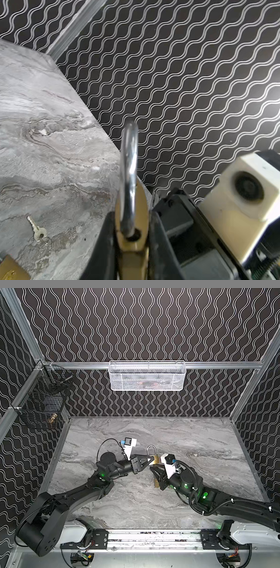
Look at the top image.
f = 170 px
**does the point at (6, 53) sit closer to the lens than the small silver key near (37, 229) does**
No

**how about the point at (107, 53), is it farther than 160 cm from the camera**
No

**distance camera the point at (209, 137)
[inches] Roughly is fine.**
It's about 26 in away.

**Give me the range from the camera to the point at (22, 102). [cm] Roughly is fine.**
Roughly 41 cm.

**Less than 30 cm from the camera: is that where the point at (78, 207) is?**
No

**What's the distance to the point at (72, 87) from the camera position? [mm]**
681 mm or so.

